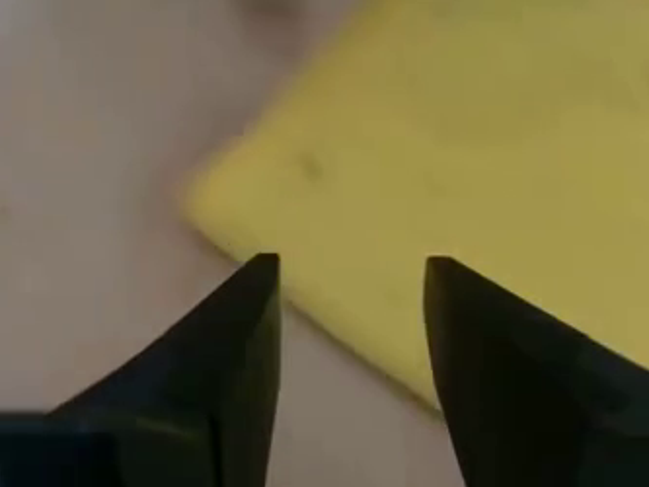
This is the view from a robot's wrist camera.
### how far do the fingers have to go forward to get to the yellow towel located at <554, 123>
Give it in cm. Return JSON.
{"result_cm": 12.3}

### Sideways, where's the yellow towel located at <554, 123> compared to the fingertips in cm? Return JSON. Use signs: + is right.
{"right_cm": 8.2}

